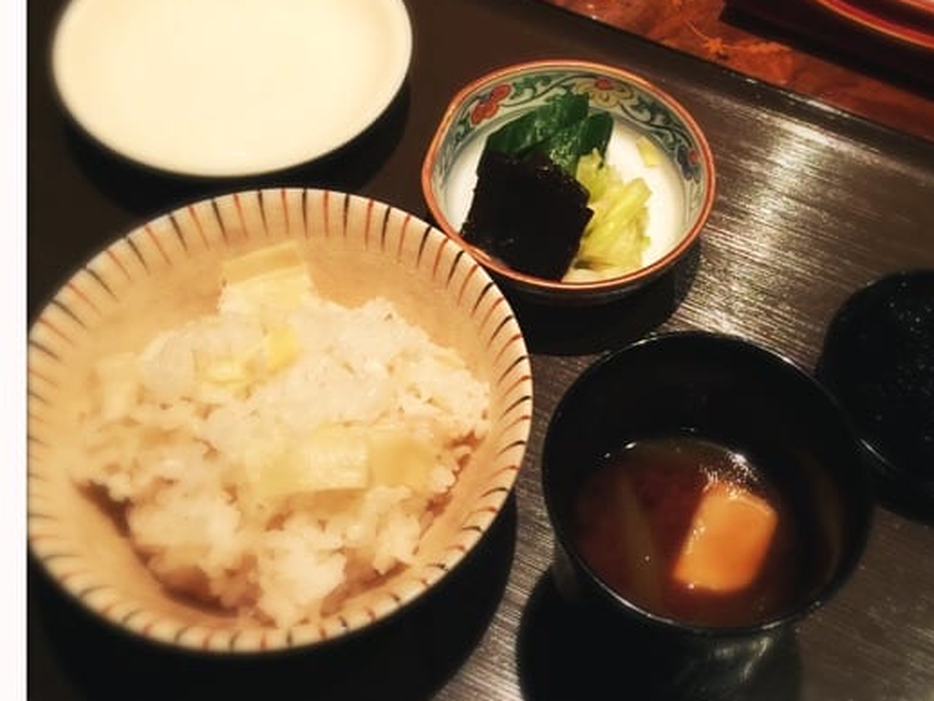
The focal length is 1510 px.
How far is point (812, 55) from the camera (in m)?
0.51
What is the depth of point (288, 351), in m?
0.39
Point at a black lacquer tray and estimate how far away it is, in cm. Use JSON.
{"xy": [504, 626], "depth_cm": 38.6}
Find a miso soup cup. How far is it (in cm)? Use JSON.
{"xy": [741, 427], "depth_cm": 39.5}
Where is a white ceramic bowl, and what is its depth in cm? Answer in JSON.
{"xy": [192, 288], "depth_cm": 40.2}
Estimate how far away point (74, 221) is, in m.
0.45
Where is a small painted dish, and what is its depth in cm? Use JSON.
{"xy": [631, 154], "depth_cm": 47.3}
